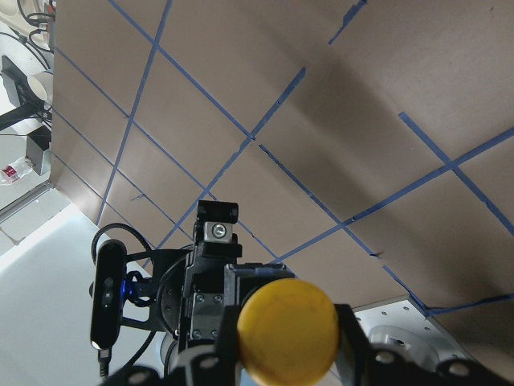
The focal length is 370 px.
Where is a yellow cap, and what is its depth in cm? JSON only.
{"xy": [287, 330], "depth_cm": 13.4}
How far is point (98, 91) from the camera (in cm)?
87.6
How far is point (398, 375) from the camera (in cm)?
10.5
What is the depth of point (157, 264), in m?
0.323
